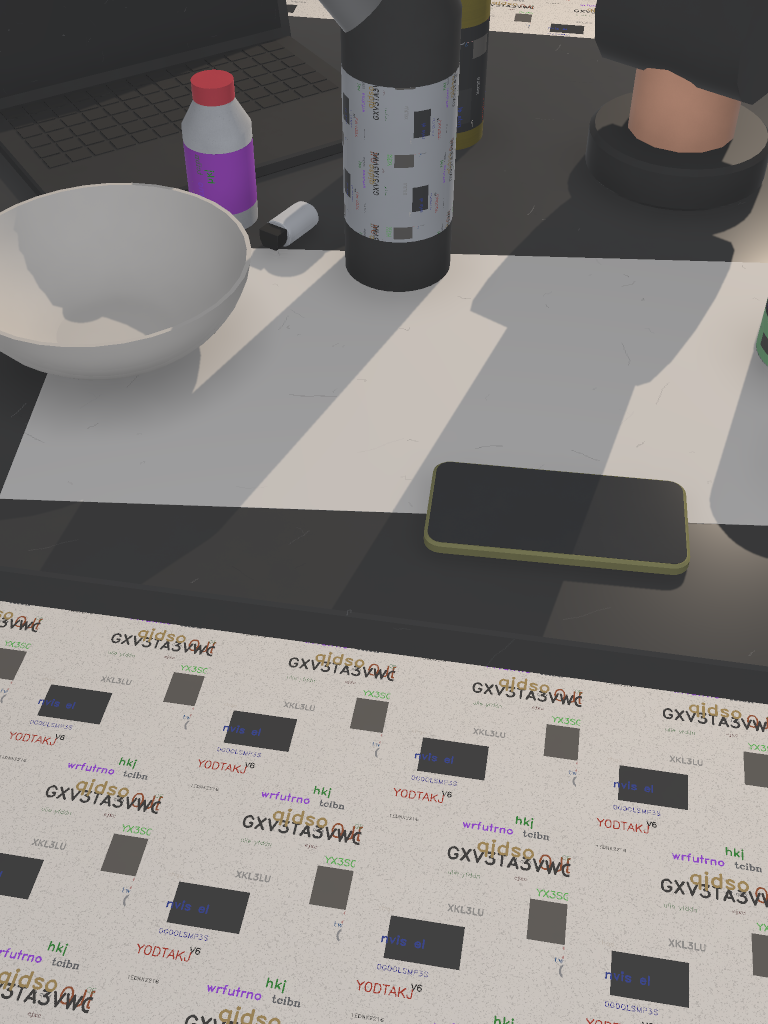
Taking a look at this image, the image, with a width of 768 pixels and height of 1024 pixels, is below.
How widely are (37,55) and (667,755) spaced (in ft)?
3.435

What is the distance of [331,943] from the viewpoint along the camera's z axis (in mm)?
1346

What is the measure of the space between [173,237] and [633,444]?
352 millimetres

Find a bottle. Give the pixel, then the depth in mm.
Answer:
(220,146), 882 mm

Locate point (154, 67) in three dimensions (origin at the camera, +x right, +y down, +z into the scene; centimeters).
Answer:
(-20.3, -39.3, 110.1)

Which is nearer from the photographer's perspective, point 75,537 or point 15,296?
point 75,537

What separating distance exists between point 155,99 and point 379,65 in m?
0.360

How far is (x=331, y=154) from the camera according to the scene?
3.325 ft

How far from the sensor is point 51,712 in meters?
1.566

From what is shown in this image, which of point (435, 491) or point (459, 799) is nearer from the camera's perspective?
point (435, 491)

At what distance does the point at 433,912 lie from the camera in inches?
54.04

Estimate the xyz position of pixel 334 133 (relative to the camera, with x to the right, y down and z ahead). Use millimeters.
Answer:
(-40, -309, 1019)

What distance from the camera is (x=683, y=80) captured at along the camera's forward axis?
91.4 centimetres

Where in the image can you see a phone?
(558, 518)

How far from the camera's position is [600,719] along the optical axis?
5.121 ft

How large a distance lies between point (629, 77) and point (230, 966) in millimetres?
977

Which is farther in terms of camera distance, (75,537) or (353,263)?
(353,263)

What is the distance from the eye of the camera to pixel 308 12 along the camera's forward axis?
3120 mm

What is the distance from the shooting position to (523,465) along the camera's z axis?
2.445 feet
